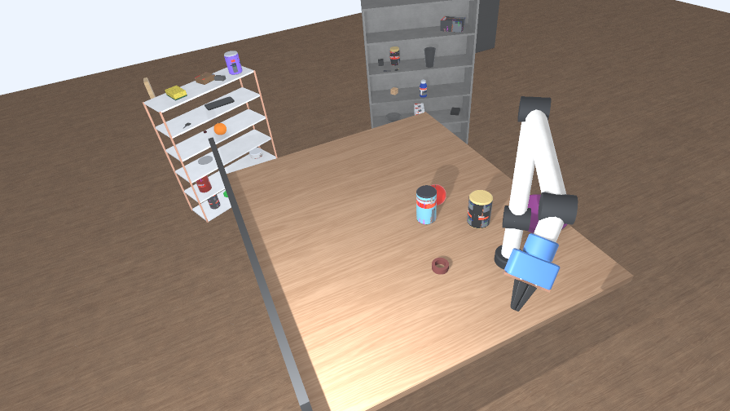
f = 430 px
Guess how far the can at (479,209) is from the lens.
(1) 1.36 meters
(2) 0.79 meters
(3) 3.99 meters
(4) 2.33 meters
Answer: (1) 1.36 meters
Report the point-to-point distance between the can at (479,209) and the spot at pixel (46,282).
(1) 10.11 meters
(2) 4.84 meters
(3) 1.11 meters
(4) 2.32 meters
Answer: (4) 2.32 meters
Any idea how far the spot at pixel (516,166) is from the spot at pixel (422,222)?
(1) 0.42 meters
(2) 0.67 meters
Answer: (1) 0.42 meters
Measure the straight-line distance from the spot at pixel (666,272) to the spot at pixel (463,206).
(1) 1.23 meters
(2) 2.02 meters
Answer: (1) 1.23 meters
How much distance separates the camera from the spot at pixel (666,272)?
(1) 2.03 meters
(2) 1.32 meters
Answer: (1) 2.03 meters
